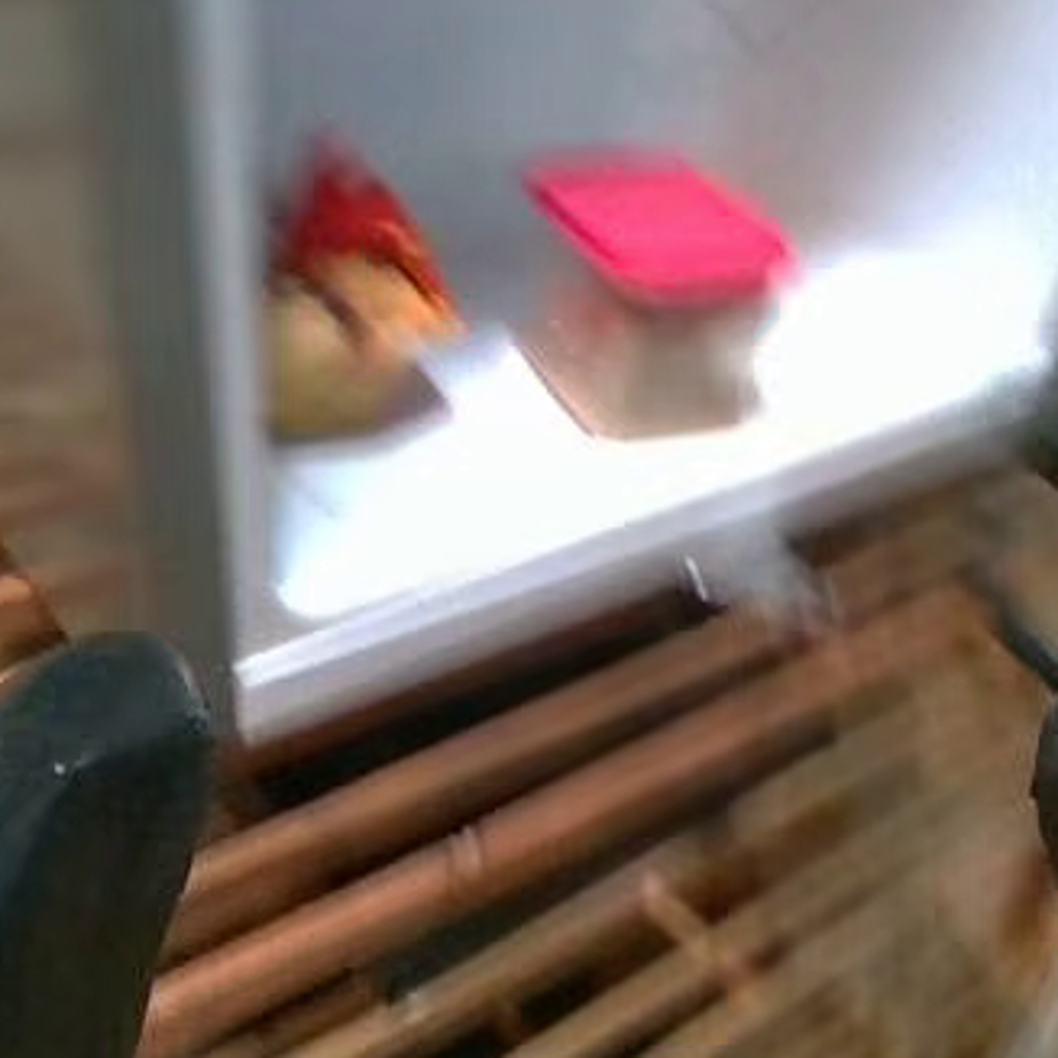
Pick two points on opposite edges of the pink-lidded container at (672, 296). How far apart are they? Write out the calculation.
Actual size ≈ 7.3 cm
Endpoints: (550, 291), (766, 300)
Size in the image = √((766 - 550)² + (300 - 291)²) = 216 px
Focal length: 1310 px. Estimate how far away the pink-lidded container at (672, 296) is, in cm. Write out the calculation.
Depth = focal length × actual size / size in the image = 1310 × 7.3 / 216 = 44.3 cm
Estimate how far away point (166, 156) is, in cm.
25.3
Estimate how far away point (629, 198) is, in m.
0.427
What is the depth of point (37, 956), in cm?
6.9
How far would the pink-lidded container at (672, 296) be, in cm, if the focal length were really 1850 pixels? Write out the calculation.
Depth = focal length × actual size / size in the image = 1850 × 7.3 / 216 = 62.5 cm
